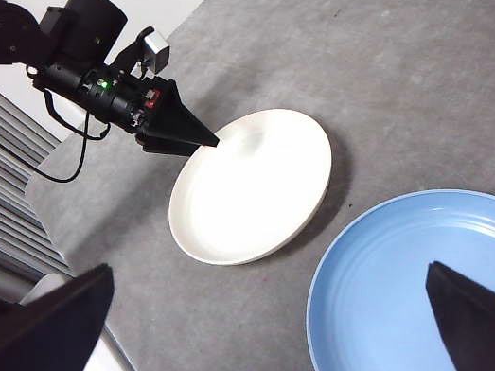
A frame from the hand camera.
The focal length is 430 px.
When the blue plate located at (x=377, y=349) is moved to the white plate located at (x=246, y=193), does it go right or left in the photo? left
with the white plate located at (x=246, y=193) as reference, is the blue plate located at (x=377, y=349) up or down in the image down
hey, quick one: if someone slid the blue plate located at (x=377, y=349) over to the white plate located at (x=246, y=193), would it be getting closer to the camera or farther from it? farther
